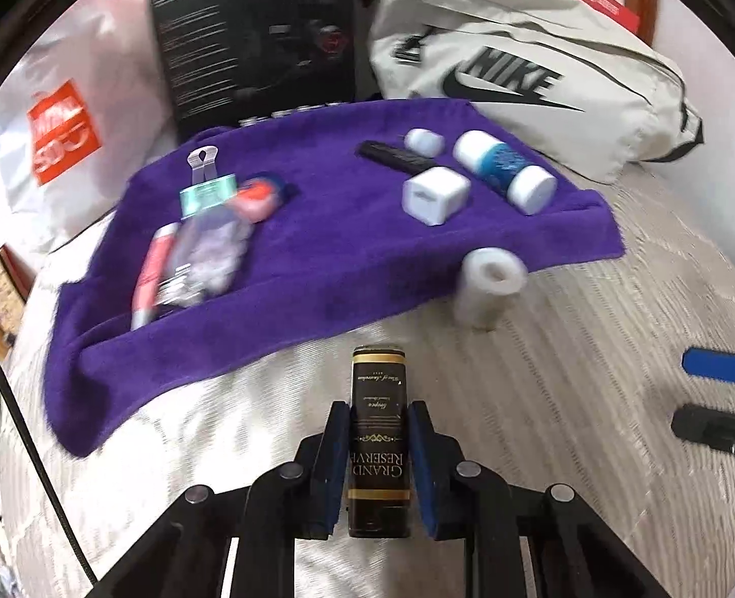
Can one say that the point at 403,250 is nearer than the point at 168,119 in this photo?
Yes

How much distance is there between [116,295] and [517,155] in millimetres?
287

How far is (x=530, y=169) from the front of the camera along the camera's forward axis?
0.593 feet

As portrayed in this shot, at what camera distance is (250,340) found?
134 millimetres

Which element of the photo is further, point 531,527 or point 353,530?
point 353,530

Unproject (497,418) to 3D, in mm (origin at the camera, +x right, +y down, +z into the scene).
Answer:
(58, 53, 124)

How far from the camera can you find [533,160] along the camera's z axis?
203 millimetres

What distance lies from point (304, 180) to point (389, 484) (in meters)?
0.215

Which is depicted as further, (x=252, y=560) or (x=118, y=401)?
(x=118, y=401)

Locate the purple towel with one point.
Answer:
[306, 263]

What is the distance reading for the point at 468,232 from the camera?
0.141 m

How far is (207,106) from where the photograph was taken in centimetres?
26.2

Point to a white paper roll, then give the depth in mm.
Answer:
(488,284), 132 mm

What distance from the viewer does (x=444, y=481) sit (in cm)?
7.1

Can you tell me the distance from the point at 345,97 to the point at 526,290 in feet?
0.968

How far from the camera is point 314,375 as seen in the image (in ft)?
0.460

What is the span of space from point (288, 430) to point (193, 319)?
6.3 centimetres

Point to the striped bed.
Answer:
(585,334)

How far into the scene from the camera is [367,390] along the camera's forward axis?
0.394ft

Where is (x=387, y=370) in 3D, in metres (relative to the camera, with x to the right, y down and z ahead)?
(0.008, 0.029, 0.124)
